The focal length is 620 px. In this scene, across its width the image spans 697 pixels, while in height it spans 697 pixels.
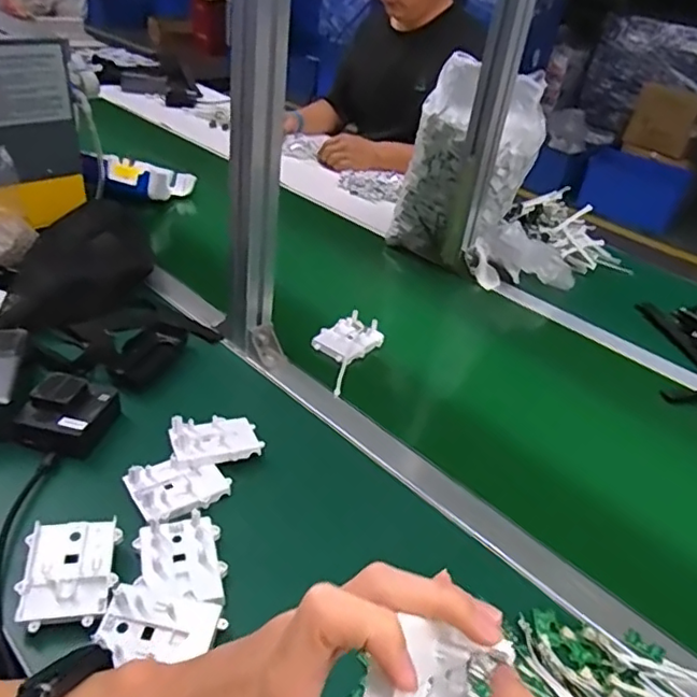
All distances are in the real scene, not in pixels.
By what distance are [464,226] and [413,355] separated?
0.270 m

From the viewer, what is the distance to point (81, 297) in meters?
0.790

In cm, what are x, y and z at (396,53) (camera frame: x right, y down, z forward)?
(11.2, -68.9, 143.7)

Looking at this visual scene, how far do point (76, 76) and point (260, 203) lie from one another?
48.6 cm

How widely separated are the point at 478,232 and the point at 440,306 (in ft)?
0.474

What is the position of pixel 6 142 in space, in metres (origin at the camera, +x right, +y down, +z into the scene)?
(-0.461, -0.278, 0.831)

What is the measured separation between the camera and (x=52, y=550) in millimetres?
480

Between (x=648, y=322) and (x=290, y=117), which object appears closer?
(x=648, y=322)

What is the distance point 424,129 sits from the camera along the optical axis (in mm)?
996

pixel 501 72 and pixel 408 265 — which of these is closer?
pixel 501 72

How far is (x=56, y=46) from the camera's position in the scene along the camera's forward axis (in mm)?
813

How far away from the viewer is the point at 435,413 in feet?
3.813

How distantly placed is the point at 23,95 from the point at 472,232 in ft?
2.233

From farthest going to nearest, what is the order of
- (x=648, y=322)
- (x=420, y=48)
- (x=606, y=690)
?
(x=420, y=48), (x=648, y=322), (x=606, y=690)

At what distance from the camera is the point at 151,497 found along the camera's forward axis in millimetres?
544

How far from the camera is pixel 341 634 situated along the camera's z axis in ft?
0.685

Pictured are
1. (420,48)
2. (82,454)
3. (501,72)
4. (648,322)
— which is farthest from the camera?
(420,48)

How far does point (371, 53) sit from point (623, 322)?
3.091ft

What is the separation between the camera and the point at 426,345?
1115 millimetres

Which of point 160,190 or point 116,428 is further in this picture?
point 160,190

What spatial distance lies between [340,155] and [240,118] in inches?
30.41

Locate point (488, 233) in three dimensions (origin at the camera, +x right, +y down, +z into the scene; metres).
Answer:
(0.245, -0.200, 1.075)

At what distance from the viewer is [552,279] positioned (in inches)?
38.51
